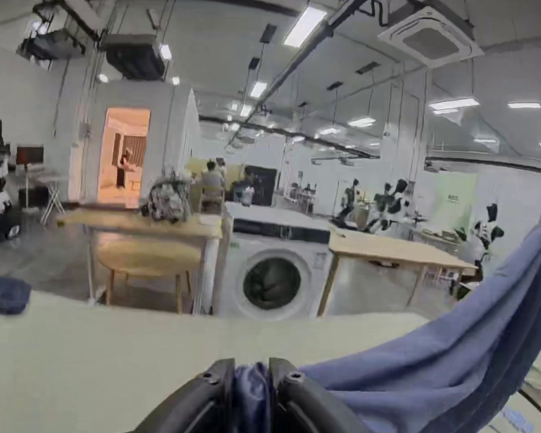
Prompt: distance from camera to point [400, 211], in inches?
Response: approximately 165.3 in

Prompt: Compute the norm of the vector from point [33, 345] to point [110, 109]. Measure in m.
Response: approximately 6.539 m

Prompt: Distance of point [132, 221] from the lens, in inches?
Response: approximately 52.2 in

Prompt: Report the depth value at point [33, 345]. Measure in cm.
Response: approximately 42.6 cm

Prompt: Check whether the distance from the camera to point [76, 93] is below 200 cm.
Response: no

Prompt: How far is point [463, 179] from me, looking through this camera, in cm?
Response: approximately 426.6 cm

